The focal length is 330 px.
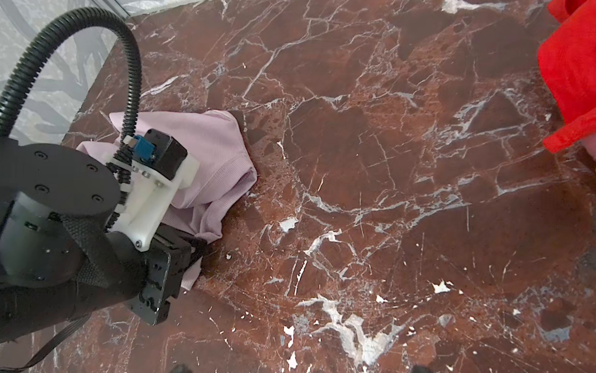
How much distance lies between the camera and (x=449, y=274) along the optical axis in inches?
10.60

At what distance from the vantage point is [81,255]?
20.0cm

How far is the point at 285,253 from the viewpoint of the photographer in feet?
1.115

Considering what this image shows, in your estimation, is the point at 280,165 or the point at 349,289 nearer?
the point at 349,289

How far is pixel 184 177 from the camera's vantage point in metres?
0.294

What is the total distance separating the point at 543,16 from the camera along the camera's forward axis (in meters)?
0.325

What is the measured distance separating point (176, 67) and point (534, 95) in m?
0.514

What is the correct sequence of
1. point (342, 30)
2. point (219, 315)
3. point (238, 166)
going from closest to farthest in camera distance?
point (219, 315), point (238, 166), point (342, 30)

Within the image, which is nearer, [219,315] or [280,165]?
[219,315]

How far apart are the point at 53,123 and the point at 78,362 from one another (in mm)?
510

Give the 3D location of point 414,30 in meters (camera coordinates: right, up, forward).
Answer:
(0.134, 0.168, 0.384)

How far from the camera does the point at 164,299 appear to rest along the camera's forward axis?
0.281 m

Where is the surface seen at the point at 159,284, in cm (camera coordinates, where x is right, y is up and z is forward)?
(-11.7, -7.8, 27.7)

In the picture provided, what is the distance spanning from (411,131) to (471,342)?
18.5cm

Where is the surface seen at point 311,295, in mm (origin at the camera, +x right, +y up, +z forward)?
(12, -97, 310)

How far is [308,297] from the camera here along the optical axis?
1.020 feet

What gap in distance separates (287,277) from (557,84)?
0.261 meters

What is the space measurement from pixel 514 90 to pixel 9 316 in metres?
0.421

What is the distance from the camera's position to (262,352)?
0.308 meters

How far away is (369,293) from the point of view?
11.39 inches

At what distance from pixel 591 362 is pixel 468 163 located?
0.157 m

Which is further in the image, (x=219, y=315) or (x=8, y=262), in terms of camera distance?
(x=219, y=315)

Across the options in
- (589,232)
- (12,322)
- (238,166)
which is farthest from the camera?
(238,166)
